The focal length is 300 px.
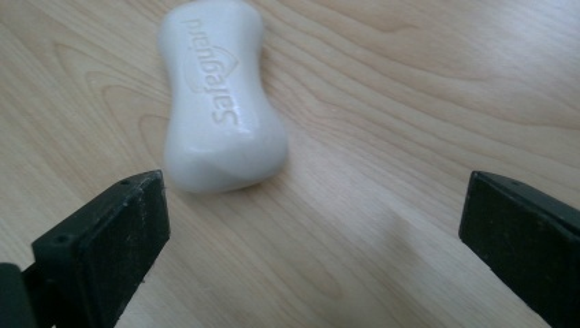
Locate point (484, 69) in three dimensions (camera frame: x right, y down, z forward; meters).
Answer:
(0.097, -0.047, 0.146)

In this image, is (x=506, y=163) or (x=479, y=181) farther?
(x=506, y=163)

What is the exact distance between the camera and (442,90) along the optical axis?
0.473ft

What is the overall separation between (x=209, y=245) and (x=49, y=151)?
0.10m

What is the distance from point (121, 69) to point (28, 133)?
0.06m

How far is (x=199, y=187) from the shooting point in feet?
0.39

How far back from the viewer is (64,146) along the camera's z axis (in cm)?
14.7

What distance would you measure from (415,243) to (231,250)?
3.00 inches

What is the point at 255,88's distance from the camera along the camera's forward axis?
123 millimetres

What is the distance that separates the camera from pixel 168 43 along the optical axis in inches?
5.10

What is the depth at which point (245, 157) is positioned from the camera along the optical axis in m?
0.11

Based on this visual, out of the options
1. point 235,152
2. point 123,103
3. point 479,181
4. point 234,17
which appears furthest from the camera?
point 123,103

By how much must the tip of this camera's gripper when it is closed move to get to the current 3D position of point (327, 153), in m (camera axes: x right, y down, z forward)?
(0.009, -0.011, 0.025)

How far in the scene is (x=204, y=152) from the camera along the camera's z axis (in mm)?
112

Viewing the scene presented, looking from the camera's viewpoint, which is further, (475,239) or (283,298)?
(283,298)

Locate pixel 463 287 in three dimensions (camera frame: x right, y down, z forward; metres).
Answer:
(0.068, 0.049, 0.115)

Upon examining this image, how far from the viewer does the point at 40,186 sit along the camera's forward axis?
14.1 cm

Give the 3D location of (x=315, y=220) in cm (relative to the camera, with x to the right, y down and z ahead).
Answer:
(1.1, 2.4, 12.8)

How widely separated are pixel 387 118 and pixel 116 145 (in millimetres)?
132

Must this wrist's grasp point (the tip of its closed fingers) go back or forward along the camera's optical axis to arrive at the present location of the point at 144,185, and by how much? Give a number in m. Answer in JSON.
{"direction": "back", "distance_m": 0.033}

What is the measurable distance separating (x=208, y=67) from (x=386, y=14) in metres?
0.10

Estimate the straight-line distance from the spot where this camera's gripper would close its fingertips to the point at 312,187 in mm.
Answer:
20

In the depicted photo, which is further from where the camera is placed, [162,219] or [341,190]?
[341,190]

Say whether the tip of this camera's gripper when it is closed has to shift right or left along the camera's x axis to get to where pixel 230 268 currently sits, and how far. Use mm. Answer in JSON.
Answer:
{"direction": "left", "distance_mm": 33}

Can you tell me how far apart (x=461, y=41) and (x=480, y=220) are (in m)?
0.11

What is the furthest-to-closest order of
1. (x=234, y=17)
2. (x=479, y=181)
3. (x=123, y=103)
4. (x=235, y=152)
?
(x=123, y=103)
(x=234, y=17)
(x=235, y=152)
(x=479, y=181)

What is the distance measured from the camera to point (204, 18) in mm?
130
